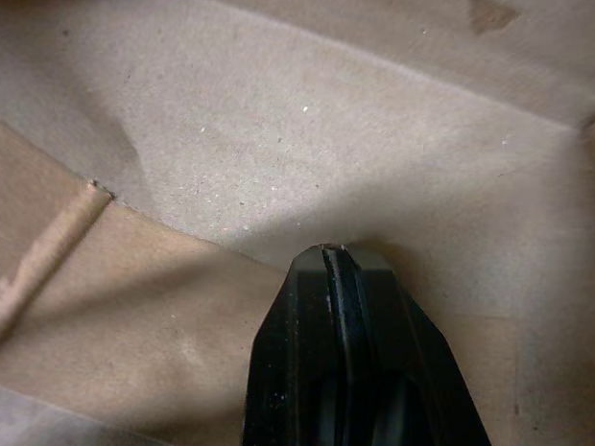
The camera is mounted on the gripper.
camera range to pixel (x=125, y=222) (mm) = 97
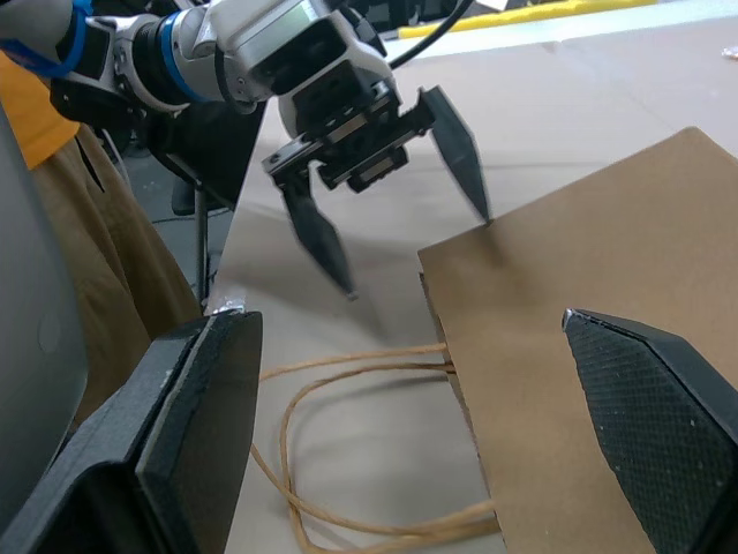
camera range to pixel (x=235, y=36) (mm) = 202
